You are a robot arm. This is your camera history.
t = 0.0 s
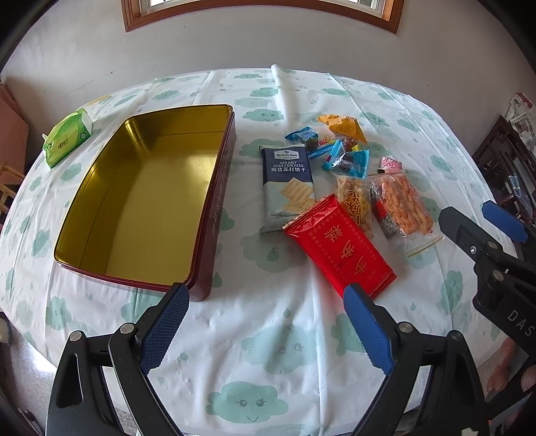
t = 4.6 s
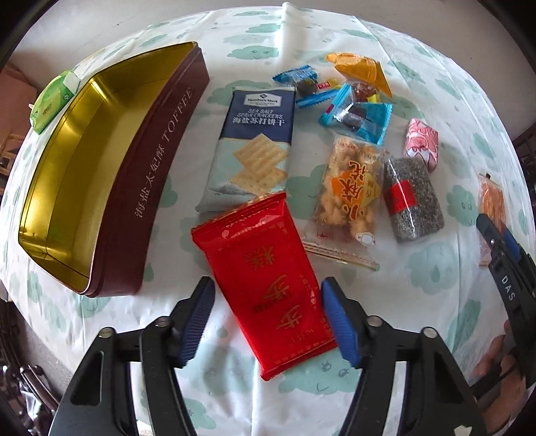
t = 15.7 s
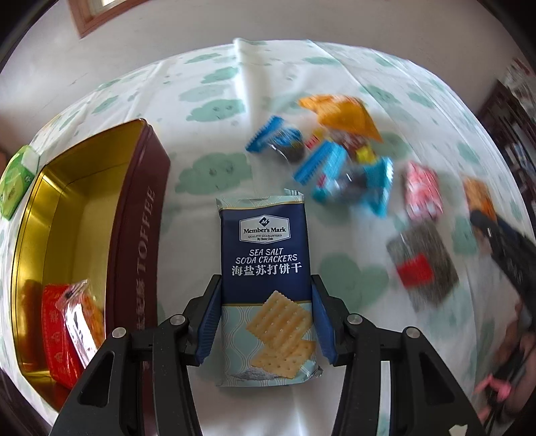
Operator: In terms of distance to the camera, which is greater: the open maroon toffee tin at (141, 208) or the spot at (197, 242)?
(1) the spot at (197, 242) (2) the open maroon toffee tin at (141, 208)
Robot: (1) the spot at (197, 242)
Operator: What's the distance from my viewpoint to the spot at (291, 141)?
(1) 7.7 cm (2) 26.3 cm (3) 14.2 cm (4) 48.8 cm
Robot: (3) 14.2 cm
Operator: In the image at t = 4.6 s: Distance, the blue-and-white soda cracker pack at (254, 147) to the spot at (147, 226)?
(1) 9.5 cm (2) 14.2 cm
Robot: (1) 9.5 cm
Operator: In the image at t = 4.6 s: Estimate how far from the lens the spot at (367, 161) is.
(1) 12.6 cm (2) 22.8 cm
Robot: (1) 12.6 cm
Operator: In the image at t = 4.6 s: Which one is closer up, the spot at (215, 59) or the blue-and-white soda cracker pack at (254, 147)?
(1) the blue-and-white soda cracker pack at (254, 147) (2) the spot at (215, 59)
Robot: (1) the blue-and-white soda cracker pack at (254, 147)
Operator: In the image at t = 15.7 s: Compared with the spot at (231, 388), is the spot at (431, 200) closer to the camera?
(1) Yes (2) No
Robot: (2) No
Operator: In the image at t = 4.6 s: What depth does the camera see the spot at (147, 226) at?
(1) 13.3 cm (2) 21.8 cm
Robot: (1) 13.3 cm
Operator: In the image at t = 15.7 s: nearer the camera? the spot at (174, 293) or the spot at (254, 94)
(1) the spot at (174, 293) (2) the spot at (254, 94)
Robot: (1) the spot at (174, 293)
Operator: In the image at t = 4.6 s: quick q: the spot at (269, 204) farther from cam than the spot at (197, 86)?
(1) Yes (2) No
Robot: (2) No
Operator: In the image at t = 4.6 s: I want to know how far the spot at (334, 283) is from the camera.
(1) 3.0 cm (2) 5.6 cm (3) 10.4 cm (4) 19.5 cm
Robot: (3) 10.4 cm
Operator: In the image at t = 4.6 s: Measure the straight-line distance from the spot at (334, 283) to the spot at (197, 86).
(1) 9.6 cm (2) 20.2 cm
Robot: (2) 20.2 cm
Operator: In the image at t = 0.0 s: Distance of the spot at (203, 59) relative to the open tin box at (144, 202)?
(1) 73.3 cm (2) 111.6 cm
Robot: (2) 111.6 cm
